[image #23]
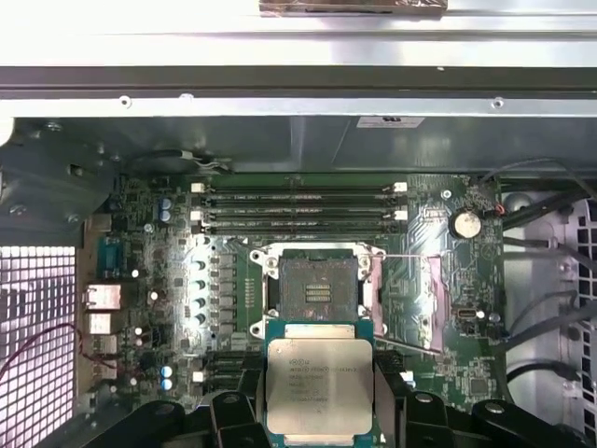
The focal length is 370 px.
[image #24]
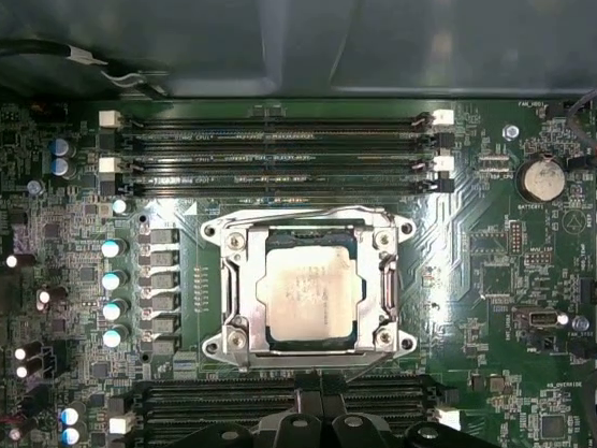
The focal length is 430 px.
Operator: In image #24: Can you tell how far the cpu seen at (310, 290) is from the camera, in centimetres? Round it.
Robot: Close to 20 cm.
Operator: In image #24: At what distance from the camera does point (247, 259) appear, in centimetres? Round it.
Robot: 20 cm, roughly.
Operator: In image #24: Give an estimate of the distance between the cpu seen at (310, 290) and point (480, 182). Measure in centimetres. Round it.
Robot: Around 10 cm.
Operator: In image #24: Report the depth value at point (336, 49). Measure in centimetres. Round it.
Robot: Roughly 15 cm.
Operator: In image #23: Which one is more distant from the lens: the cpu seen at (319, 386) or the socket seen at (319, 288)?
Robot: The socket is further.
